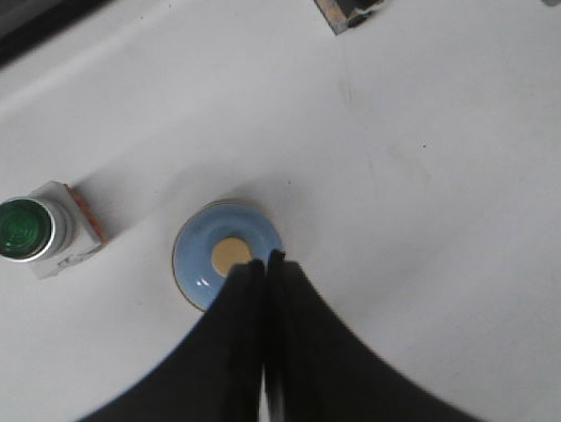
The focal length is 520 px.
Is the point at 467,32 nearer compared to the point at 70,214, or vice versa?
the point at 70,214

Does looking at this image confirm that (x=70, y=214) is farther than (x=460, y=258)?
No

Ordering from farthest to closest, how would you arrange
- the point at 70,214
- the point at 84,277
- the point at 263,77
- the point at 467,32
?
the point at 467,32
the point at 263,77
the point at 84,277
the point at 70,214

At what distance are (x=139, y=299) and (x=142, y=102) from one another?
11.0 centimetres

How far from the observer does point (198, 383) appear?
2.84 inches

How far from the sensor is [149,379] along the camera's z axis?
7.3 cm

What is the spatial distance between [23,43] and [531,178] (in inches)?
12.14

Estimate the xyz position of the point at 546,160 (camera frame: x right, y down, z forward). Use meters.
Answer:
(0.163, -0.031, 0.328)

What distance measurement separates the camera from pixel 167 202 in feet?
0.959

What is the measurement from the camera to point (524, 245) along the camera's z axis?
0.321 m

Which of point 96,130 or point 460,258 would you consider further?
point 460,258

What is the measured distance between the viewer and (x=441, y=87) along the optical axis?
321 millimetres

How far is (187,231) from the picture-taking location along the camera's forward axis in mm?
266

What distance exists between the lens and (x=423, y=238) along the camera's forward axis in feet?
1.024

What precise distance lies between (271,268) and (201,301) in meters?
0.151

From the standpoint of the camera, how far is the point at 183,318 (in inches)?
11.39

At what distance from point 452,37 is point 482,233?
121 millimetres

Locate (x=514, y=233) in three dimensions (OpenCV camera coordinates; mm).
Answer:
(139, 13, 321)

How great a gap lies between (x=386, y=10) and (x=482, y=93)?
0.078 metres

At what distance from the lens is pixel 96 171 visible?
0.943 feet

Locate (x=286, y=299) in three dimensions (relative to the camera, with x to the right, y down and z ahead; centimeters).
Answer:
(0.1, 1.7, 10.2)

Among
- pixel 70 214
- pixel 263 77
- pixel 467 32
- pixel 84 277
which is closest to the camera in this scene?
pixel 70 214

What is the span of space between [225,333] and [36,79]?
0.830ft
